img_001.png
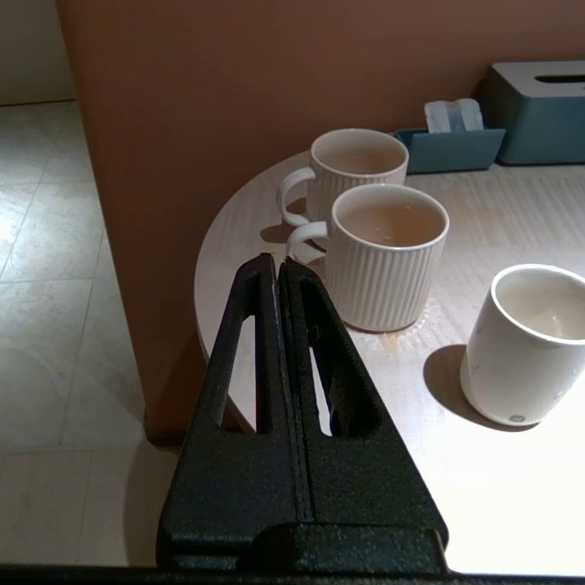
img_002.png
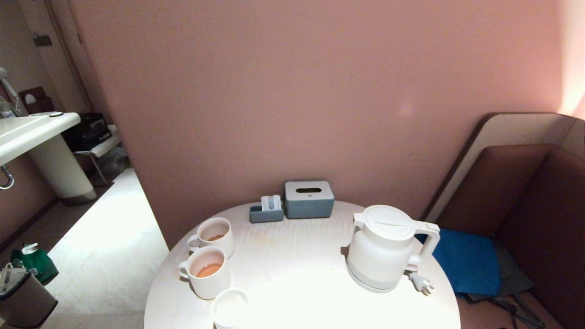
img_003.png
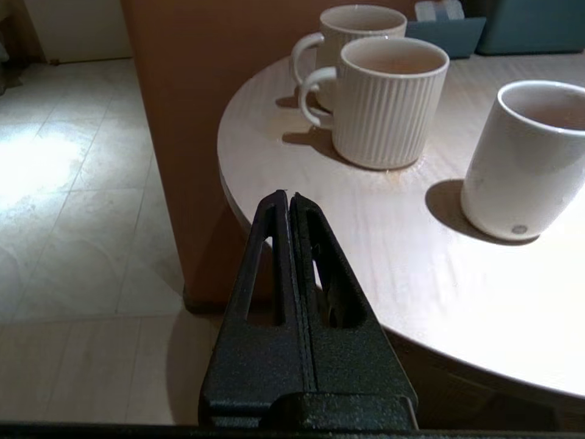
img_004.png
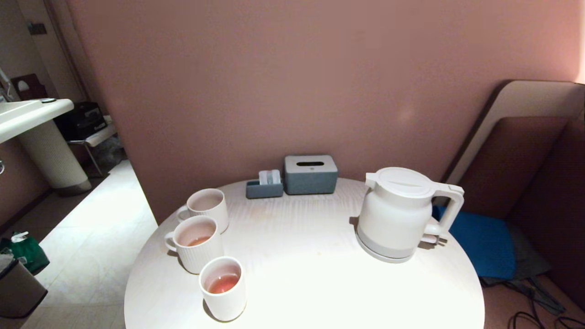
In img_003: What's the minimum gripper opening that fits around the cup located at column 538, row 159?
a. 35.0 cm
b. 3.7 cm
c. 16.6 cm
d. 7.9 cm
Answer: d.
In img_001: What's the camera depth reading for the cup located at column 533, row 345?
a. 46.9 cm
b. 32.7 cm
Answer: b.
